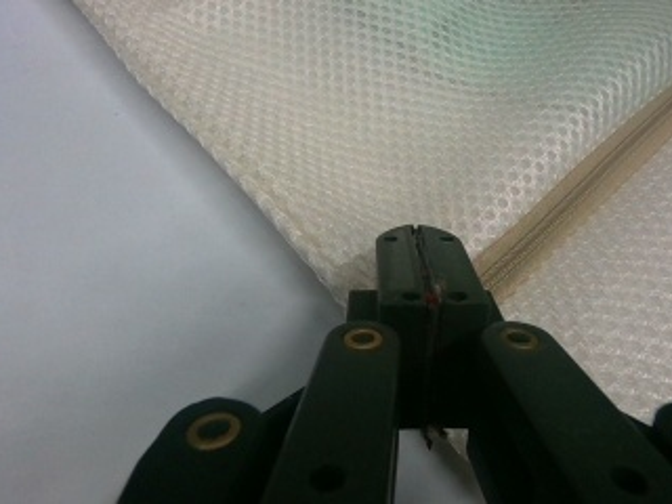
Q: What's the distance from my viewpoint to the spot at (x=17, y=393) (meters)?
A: About 0.102 m.
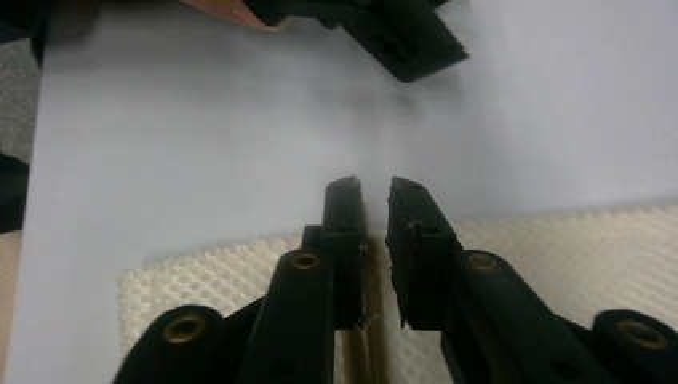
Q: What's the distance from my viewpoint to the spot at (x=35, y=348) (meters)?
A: About 0.121 m.
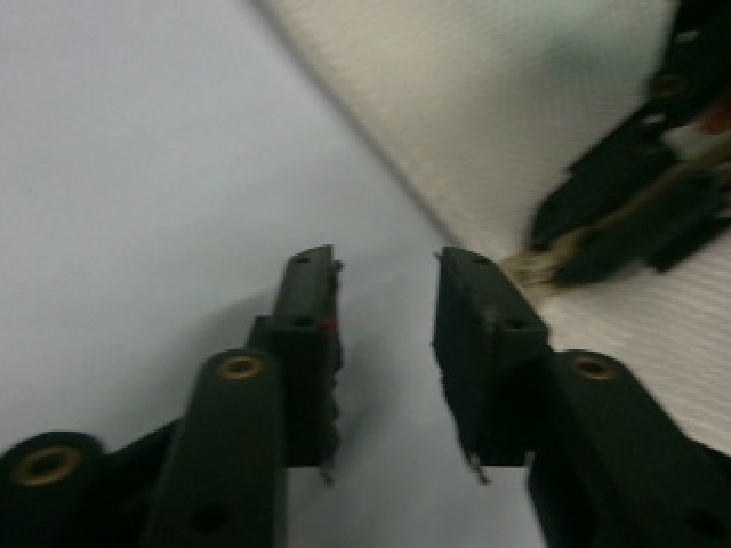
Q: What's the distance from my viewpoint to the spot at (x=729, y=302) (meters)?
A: About 0.146 m.
